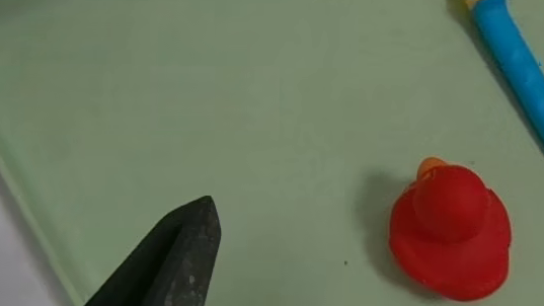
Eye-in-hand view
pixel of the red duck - [451, 230]
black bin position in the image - No black bin visible.
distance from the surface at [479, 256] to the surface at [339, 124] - 77 millimeters.
